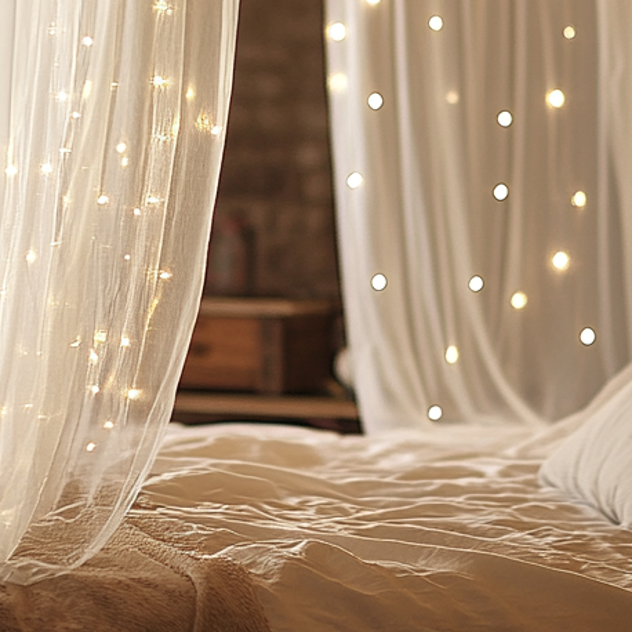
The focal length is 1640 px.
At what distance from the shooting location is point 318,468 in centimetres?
331

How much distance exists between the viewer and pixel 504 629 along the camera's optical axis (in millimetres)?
2154

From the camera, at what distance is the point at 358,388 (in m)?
4.22

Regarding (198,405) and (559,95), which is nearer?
(559,95)

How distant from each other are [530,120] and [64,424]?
7.22ft

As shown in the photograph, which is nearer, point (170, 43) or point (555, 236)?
point (170, 43)

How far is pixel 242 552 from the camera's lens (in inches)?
91.5

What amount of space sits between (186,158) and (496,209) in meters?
1.98

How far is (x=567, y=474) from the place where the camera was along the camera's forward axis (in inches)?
122

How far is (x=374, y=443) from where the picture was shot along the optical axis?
3665 millimetres

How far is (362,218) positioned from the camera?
418 centimetres

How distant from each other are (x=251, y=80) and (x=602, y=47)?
8.07ft

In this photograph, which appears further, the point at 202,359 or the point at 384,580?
the point at 202,359

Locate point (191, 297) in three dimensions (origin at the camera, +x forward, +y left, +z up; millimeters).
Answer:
(2298, 173, 27)

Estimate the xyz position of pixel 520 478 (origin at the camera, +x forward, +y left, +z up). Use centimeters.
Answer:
(331, -41, -32)

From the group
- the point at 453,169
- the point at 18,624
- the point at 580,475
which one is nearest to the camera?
the point at 18,624

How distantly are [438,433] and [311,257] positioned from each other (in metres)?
2.53

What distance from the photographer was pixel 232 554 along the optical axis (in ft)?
7.62

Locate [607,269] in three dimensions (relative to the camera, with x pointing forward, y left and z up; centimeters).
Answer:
(414, -74, 12)

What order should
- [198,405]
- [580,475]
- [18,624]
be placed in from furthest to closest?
[198,405] > [580,475] > [18,624]

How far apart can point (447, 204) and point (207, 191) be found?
1933 mm

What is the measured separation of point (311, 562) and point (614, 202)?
2146 mm

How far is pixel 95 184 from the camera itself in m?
2.27
